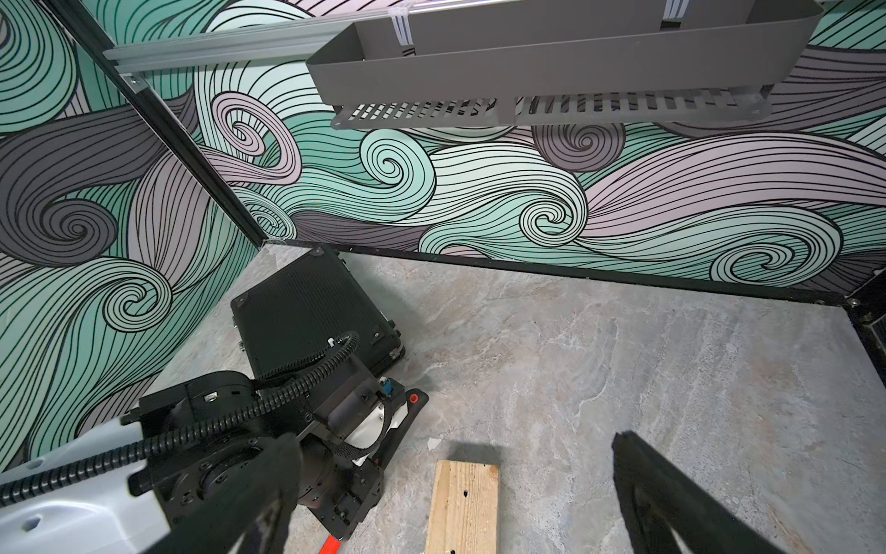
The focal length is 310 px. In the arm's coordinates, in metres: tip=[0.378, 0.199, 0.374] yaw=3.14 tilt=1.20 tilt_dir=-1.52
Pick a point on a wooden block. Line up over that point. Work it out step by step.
Wooden block: pixel (463, 524)
Spot straight below the gripper: (497, 545)
Offset right in the image ≈ -0.035 m
Offset up in the image ≈ 0.014 m
Image right, in the arm's axes = (cos(yaw), sin(yaw)) = (cos(3.14), sin(3.14)) = (-1.000, 0.002)
Image up, in the arm's axes = (-sin(yaw), cos(yaw)) = (-0.002, -1.000)
Move = offset right · image right + offset up · image up = -0.035 · (-1.000, 0.002) + 0.014 · (-0.002, -1.000) = (0.035, -0.014) m
Goal = tip + move = (0.378, 0.199) + (0.035, -0.014) = (0.413, 0.185) m
Distance to move = √(0.035² + (-0.014)²) = 0.038 m
Already lined up (within 0.02 m)? 0.038 ≥ 0.02, so no
